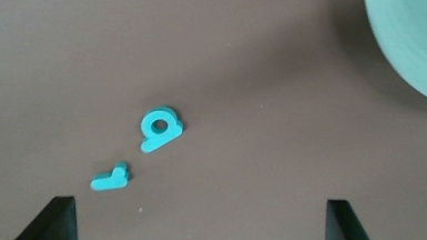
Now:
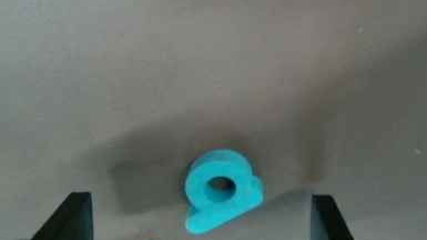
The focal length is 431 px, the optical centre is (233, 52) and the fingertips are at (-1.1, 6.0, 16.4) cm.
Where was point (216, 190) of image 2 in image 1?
[157, 127]
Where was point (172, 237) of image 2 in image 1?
[133, 155]
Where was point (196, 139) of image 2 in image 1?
[147, 100]
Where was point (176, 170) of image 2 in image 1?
[136, 117]
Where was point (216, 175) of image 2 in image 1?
[158, 118]
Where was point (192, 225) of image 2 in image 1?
[144, 147]
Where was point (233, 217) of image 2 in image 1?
[167, 142]
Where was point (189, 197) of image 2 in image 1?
[143, 131]
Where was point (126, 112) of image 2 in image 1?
[109, 86]
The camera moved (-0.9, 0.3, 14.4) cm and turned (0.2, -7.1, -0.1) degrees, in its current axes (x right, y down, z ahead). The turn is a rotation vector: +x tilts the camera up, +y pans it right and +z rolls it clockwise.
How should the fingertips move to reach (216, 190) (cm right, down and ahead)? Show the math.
Same point in image 1: (157, 127)
Lens distortion: small
With the camera's turn undone = (157, 127) rotated by (-0.2, 7.1, 0.1) degrees = (211, 127)
Disparity in y = 127 - 190 = -63 px
Pixels from centre = 127 - 52 = 75 px
Depth = (focal length * move down - pixels from centre * move ahead) / disparity = (431 * 0.3 - 75 * 14.4) / (-63) = (129.3 - 1080) / (-63) = -950.7 / (-63) = 15.1 cm
Right of the camera = (x - centre x) * depth / focal length = (216 - 233) * 15.1 / 431 = -0.6 cm
Down from the camera = (y - centre y) * depth / focal length = (190 - 52) * 15.1 / 431 = 4.8 cm
Offset = (right, down, depth) - fingertips = (-0.6, 4.8, 15.1) - (-1.1, 6.0, 16.4) = (0.5, -1.2, -1.3) cm
Would closing now pinch that exact spot? maybe
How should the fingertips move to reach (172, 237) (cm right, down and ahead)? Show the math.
Same point in image 1: (133, 155)
Lens distortion: small
With the camera's turn undone = (133, 155) rotated by (-0.2, 7.1, 0.1) degrees = (188, 154)
Disparity in y = 154 - 237 = -83 px
Pixels from centre = 154 - 52 = 102 px
Depth = (focal length * move down - pixels from centre * move ahead) / disparity = (431 * 0.3 - 102 * 14.4) / (-83) = (129.3 - 1468.8) / (-83) = -1339.5 / (-83) = 16.1 cm
Right of the camera = (x - centre x) * depth / focal length = (172 - 233) * 16.1 / 431 = -2.3 cm
Down from the camera = (y - centre y) * depth / focal length = (237 - 52) * 16.1 / 431 = 6.9 cm
Offset = (right, down, depth) - fingertips = (-2.3, 6.9, 16.1) - (-1.1, 6.0, 16.4) = (-1.2, 0.9, -0.3) cm
Would closing now pinch that exact spot? yes
